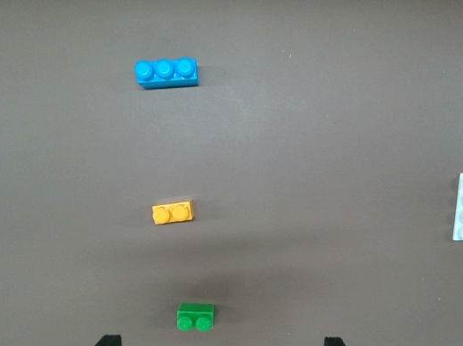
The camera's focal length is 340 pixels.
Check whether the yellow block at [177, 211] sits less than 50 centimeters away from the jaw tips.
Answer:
yes
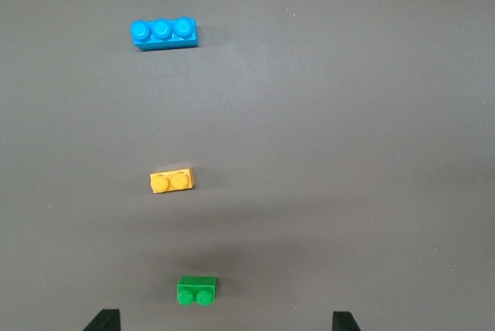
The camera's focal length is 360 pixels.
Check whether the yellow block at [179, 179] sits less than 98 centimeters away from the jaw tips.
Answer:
yes
